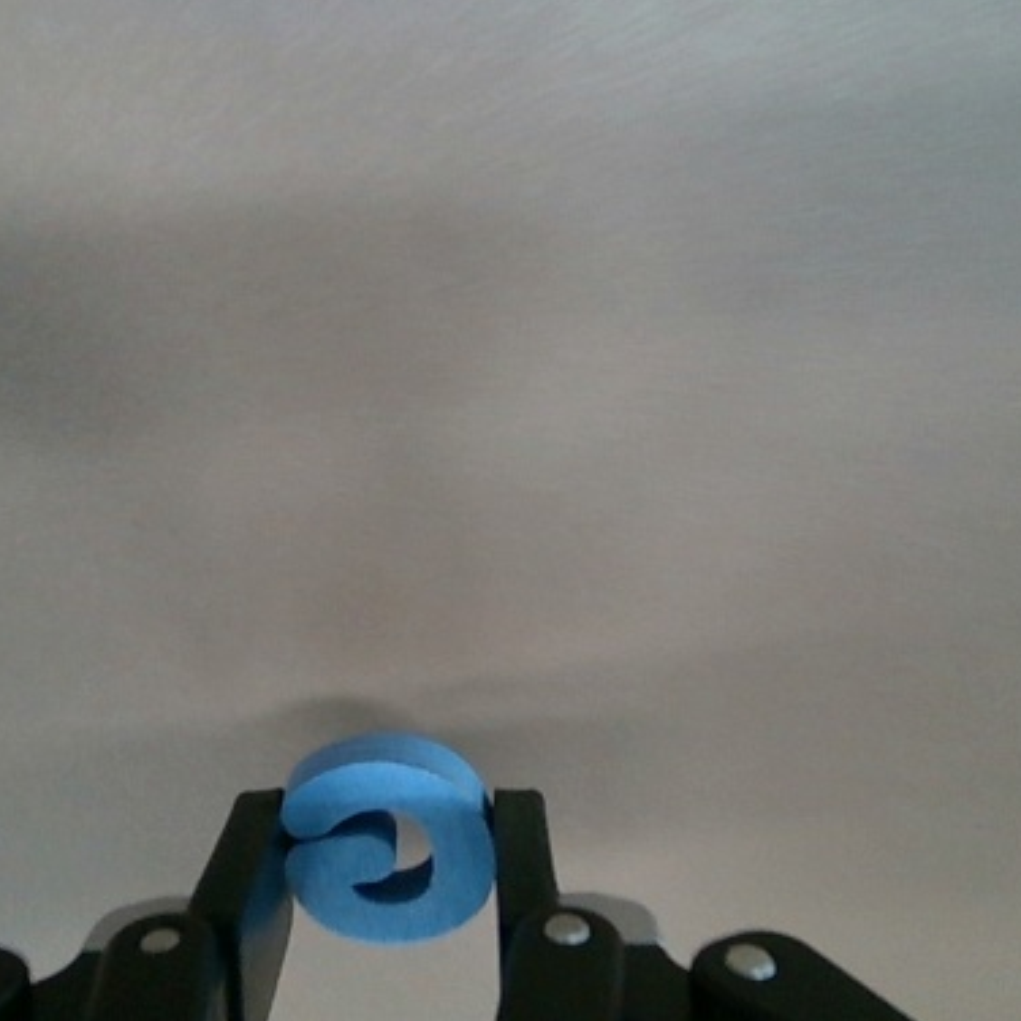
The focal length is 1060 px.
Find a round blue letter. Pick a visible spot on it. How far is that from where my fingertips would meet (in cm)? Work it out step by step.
Where the fingertips would meet: at (388, 845), depth: about 16.4 cm
Round blue letter: at (384, 843), depth: about 14.8 cm
Ahead = object depth - fingertip depth = 14.8 - 16.4 = -1.6 cm
Right of the fingertips: about 0.0 cm
Down from the fingertips: about -0.6 cm
Straight-line distance = sqrt(ahead^2 + right^2 + down^2) = sqrt((-1.6)^2 + 0.0^2 + (-0.6)^2) = 1.7 cm
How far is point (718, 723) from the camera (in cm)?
17.6
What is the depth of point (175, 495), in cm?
15.6
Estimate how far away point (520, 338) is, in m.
0.153
